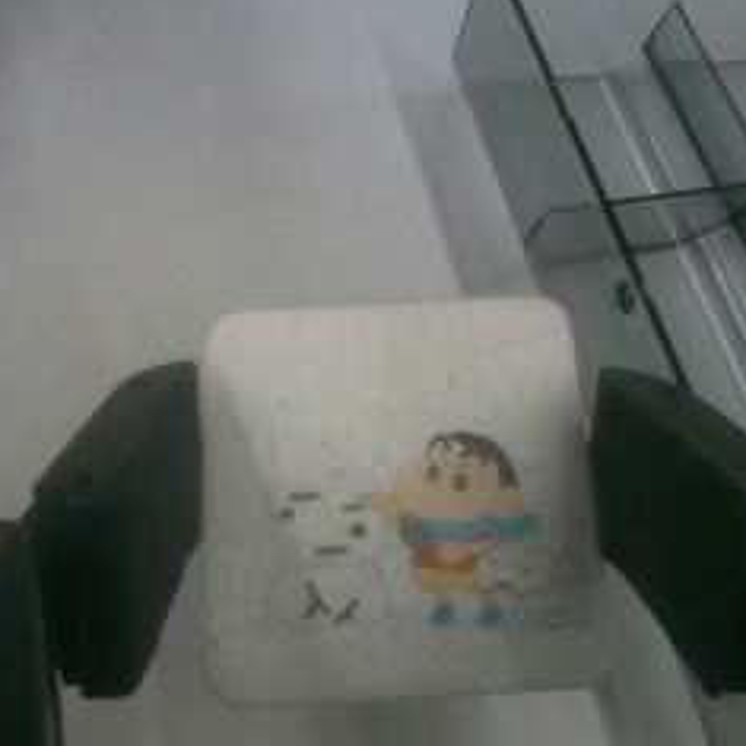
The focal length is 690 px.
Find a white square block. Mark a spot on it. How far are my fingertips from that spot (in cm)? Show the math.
Where the fingertips would meet: at (386, 405), depth ~ 11.2 cm
White square block: at (404, 566), depth ~ 8.4 cm
Ahead = object depth - fingertip depth = 8.4 - 11.2 = -2.8 cm
Right of the fingertips ~ 0.0 cm
Down from the fingertips ~ 1.8 cm
Total distance = sqrt(ahead**2 + right**2 + down**2) = sqrt((-2.8)**2 + 0.0**2 + 1.8**2) = 3.3 cm
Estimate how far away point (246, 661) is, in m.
0.083
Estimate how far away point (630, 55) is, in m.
0.199
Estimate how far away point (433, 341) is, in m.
0.092
